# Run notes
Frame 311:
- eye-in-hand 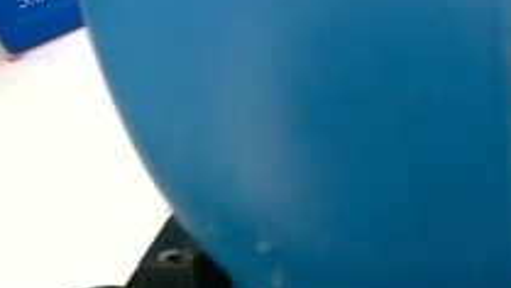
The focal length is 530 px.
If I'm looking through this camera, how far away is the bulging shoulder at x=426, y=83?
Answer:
~4.2 centimeters
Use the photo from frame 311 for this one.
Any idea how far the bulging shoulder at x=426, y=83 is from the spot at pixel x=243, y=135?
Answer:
~1.6 centimeters
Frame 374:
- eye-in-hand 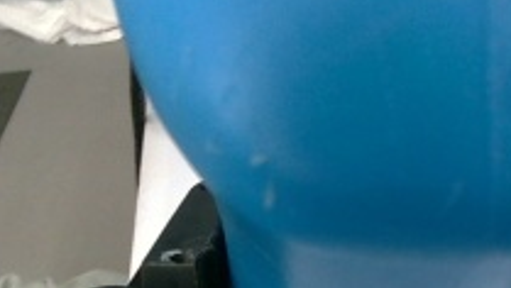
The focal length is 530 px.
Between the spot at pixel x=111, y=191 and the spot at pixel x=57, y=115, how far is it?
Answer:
~36.5 centimeters
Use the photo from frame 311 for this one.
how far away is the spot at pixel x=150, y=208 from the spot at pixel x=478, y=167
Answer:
~20.7 centimeters
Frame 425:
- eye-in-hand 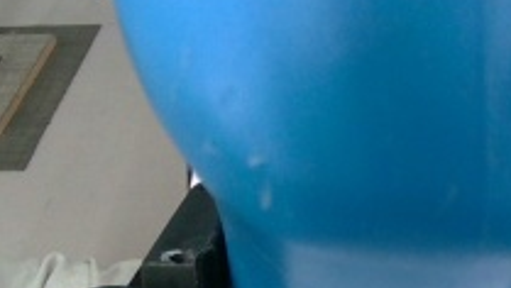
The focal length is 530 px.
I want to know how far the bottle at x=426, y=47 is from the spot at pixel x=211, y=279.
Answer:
~5.1 centimeters
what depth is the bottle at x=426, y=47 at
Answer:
~4.1 centimeters
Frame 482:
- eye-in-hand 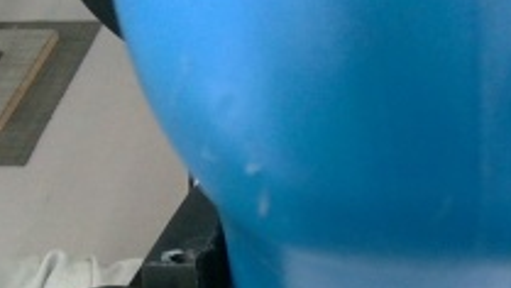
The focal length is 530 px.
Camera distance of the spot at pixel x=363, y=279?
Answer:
~5.3 centimeters
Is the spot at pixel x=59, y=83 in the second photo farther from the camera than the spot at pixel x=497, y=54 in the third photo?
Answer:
yes
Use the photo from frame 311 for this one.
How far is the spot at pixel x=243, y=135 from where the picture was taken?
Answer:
~4.8 centimeters
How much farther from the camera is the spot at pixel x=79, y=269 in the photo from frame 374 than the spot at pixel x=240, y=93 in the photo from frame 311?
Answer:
105.7 centimeters
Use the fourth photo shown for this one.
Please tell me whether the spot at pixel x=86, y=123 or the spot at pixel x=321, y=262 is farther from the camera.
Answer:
the spot at pixel x=86, y=123
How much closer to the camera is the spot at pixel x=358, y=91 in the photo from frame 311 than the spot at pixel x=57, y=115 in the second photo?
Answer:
145.7 centimeters
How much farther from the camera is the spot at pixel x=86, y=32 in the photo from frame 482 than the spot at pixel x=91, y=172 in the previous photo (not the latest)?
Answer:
40.9 centimeters
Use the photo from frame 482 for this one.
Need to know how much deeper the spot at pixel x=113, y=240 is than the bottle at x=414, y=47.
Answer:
~106.1 centimeters
